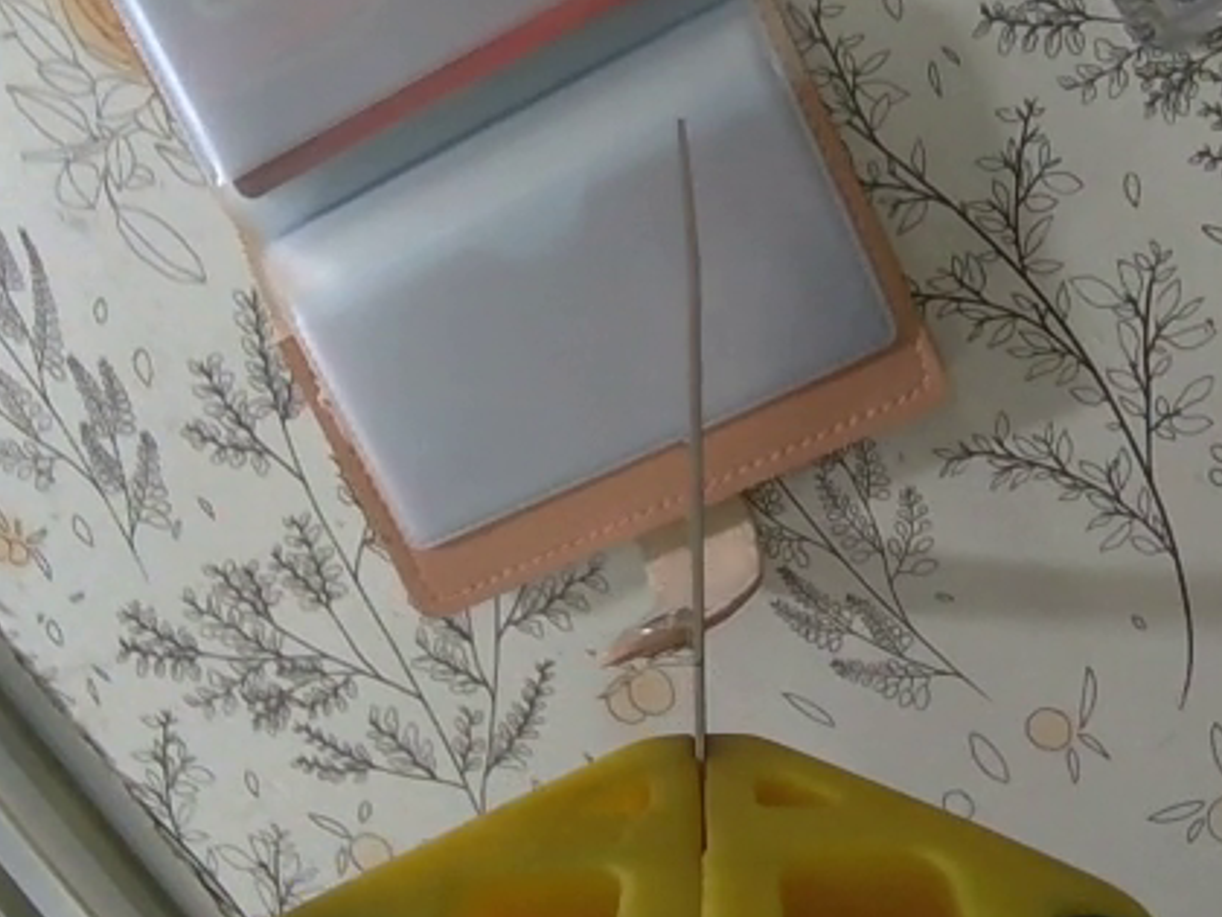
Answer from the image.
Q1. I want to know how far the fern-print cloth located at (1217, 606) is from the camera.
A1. It's 20.0 cm away.

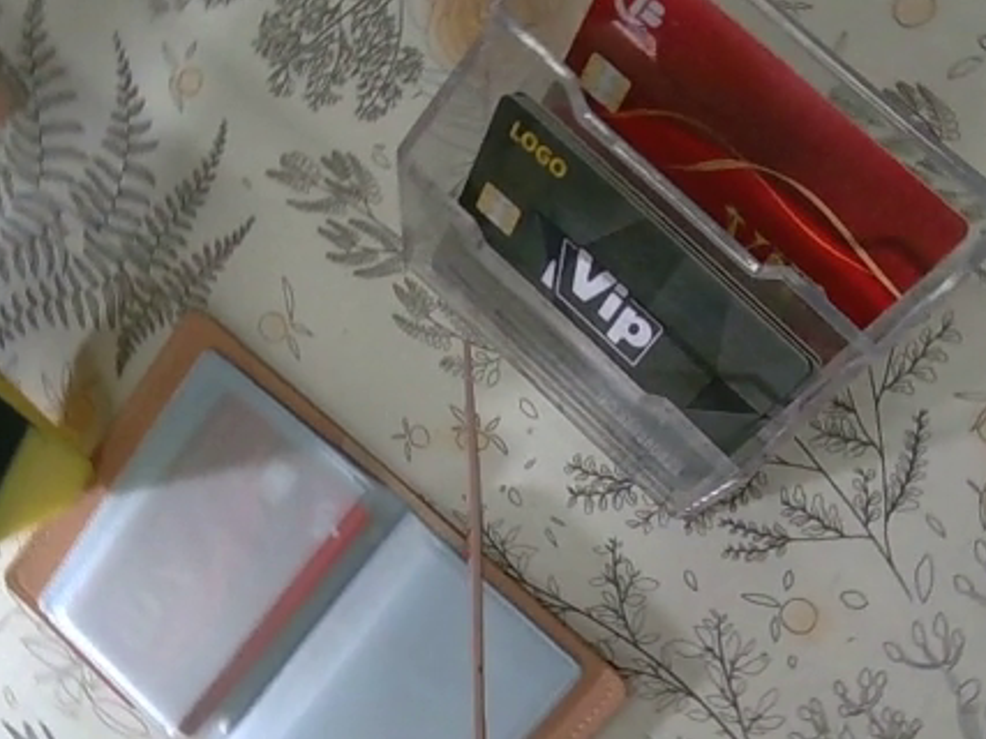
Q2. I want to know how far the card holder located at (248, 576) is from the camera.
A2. It's 24.7 cm away.

